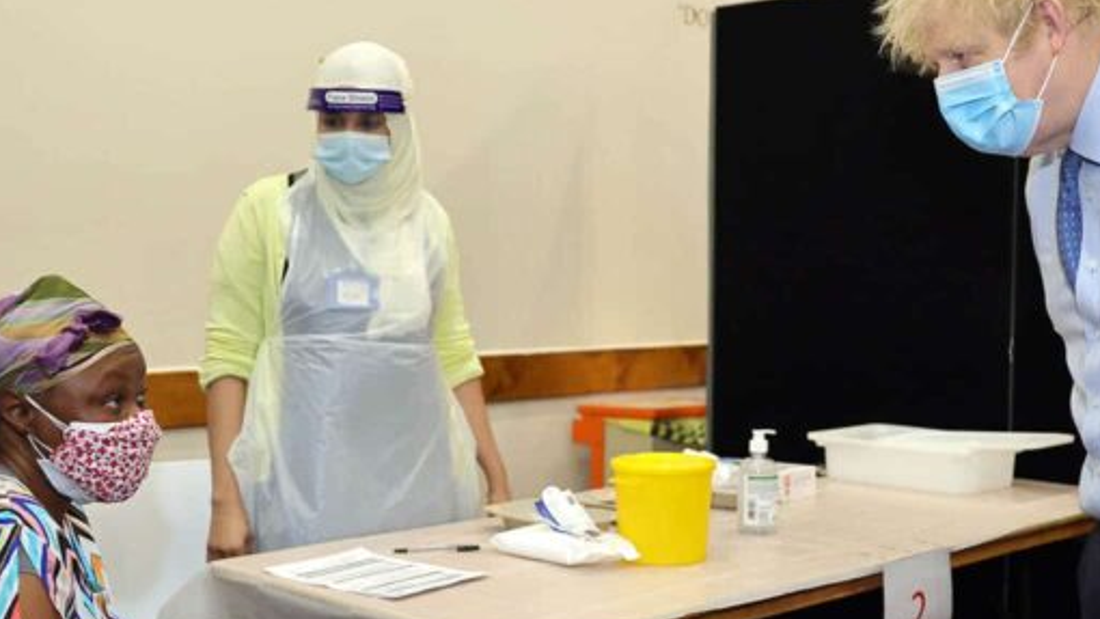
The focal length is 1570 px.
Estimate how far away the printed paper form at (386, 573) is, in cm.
214.4
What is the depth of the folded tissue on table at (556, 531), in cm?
229.3
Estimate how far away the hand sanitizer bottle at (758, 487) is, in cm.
245.7
